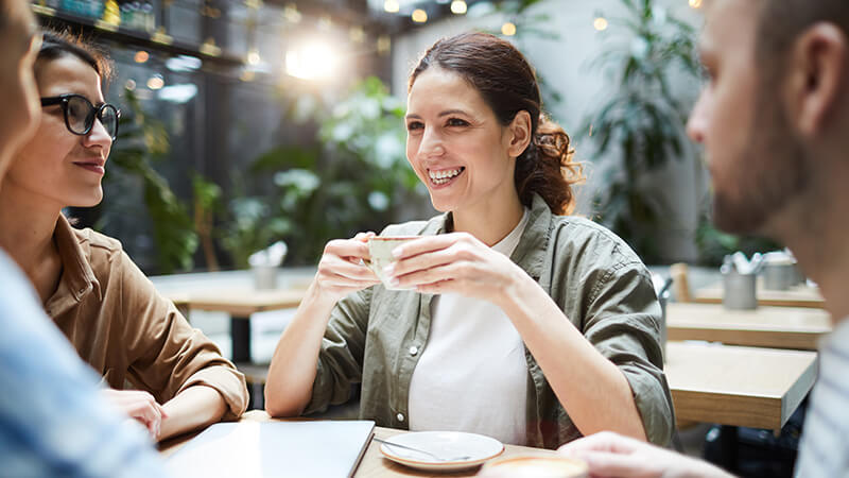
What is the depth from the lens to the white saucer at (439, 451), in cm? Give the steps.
Edge pixels: (379, 450), (503, 450)
Physical span across the view: about 20.4 cm
Apparent span = 503 - 379 = 124 px
Focal length: about 650 px
Distance from the camera = focal length * physical span / apparent span = 650 * 20.4 / 124 = 106.9 cm
